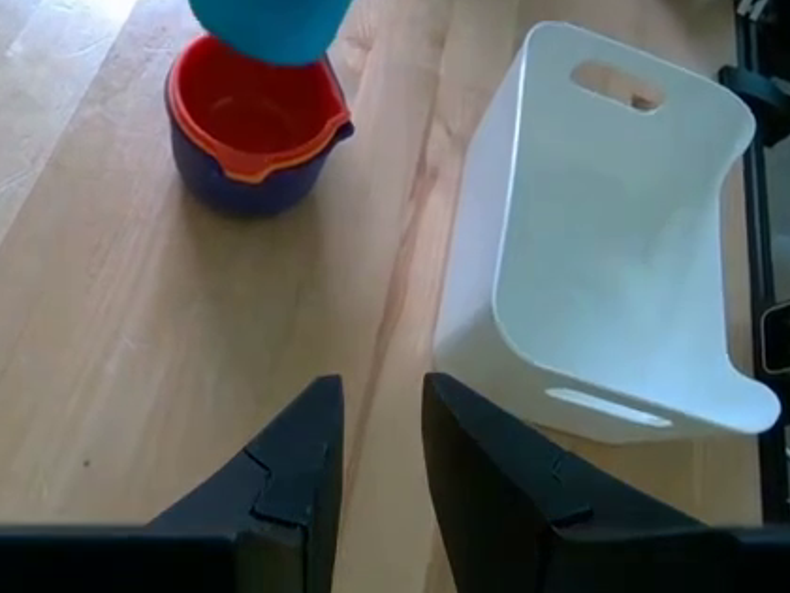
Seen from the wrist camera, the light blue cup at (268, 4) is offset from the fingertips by 1.3 in to the left.
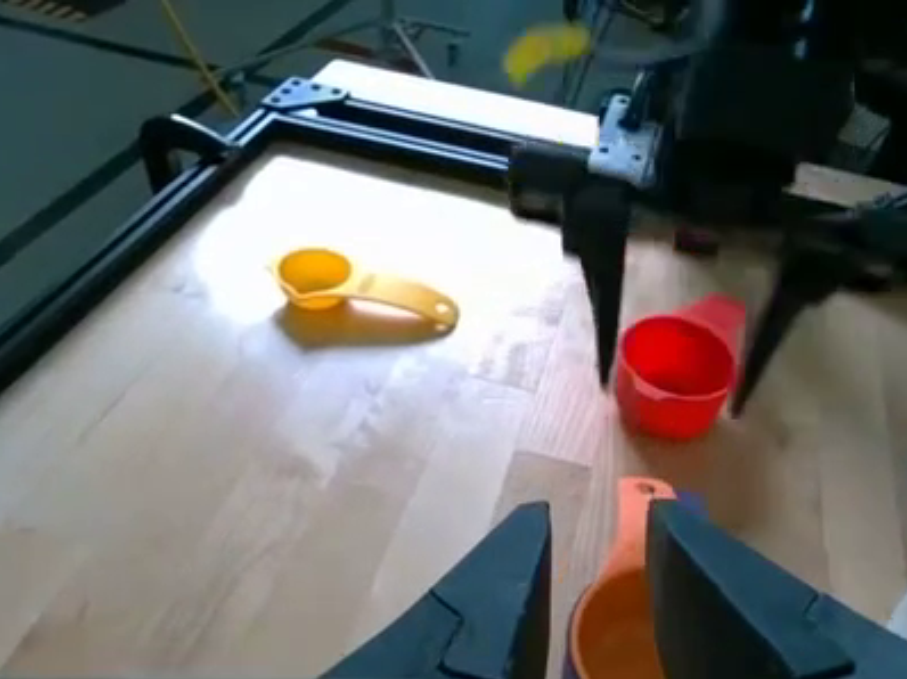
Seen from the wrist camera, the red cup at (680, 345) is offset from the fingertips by 3.3 in to the right.
